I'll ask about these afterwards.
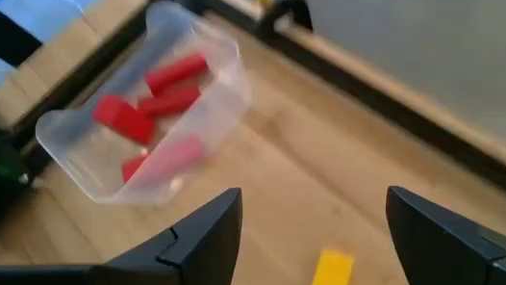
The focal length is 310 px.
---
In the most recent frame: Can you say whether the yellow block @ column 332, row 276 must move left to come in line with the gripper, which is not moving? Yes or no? Yes.
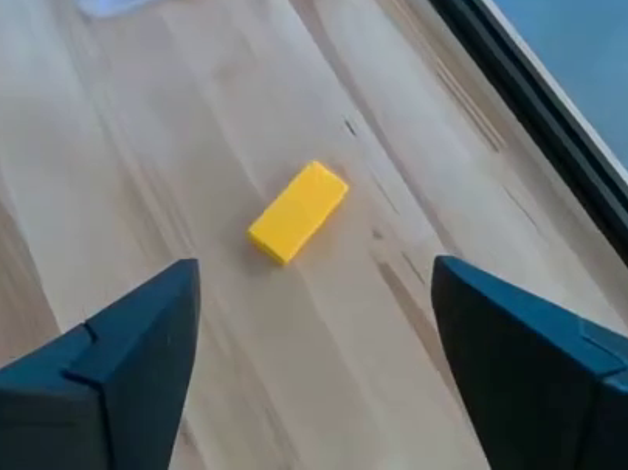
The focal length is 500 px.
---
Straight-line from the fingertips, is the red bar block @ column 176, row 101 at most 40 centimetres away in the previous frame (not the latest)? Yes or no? Yes.
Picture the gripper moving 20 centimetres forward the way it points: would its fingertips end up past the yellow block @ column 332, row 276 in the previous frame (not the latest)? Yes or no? Yes.
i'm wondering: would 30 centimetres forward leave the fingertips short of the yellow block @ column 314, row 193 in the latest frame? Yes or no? No.
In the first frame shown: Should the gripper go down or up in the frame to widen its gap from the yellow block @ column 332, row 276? up
